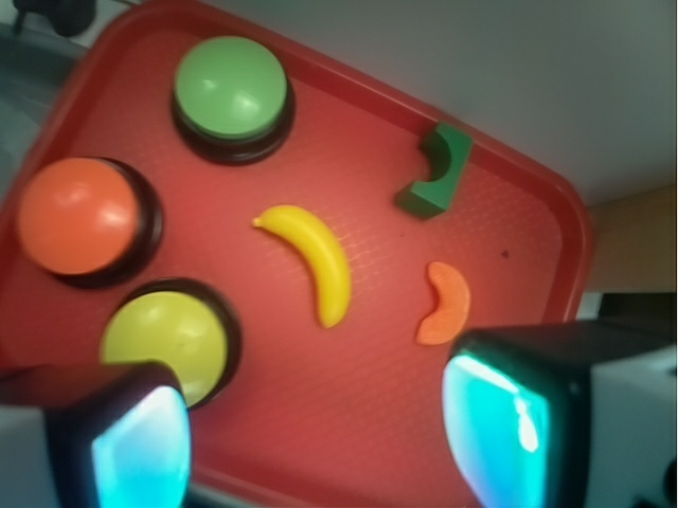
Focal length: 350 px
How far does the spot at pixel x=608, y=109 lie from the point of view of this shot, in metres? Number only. 0.196
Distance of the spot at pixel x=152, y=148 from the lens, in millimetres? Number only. 237
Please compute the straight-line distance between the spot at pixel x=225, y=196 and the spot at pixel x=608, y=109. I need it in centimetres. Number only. 25.2
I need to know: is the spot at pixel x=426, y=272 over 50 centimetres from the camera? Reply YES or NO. NO
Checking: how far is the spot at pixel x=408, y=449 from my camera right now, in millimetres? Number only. 243
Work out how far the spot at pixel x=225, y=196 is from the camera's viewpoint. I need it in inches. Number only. 9.5
